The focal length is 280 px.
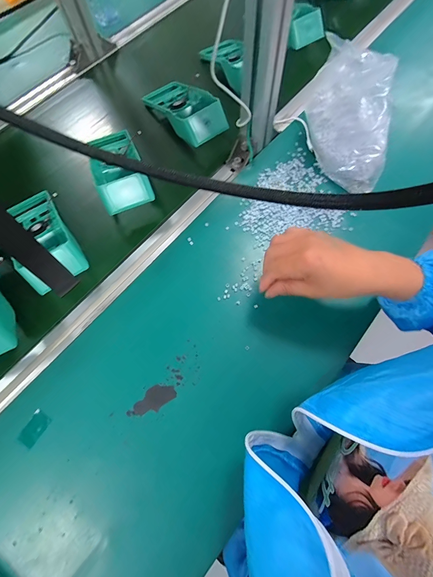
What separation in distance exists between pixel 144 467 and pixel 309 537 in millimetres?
200

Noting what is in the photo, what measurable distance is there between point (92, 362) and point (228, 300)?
0.203 m

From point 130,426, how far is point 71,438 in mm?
73

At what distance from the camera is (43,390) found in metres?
0.362

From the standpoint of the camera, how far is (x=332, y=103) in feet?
1.456

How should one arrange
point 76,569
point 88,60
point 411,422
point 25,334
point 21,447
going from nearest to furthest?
point 411,422 < point 76,569 < point 21,447 < point 25,334 < point 88,60

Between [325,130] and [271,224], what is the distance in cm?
18.5

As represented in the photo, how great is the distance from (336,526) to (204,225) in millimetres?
382

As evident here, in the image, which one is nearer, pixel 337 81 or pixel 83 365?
pixel 83 365

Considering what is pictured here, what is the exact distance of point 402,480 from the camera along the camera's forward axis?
0.218 meters

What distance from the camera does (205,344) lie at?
37.7 cm

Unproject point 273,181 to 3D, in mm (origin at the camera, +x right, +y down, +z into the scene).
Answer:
(96, -180, 470)

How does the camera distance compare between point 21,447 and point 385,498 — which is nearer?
point 385,498

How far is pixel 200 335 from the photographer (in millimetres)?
381

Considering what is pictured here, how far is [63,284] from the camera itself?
0.270m

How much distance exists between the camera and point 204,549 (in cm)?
29.8

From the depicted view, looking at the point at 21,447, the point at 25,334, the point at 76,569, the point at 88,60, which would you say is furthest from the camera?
the point at 88,60

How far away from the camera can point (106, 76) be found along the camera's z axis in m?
0.639

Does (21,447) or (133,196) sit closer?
(21,447)

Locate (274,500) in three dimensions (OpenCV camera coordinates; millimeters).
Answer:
(47, 171, 226)

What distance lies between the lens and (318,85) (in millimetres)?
449

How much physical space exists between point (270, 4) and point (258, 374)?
42.9 cm

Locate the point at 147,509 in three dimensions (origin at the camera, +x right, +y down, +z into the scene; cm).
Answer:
(-7.8, 25.0, 31.7)
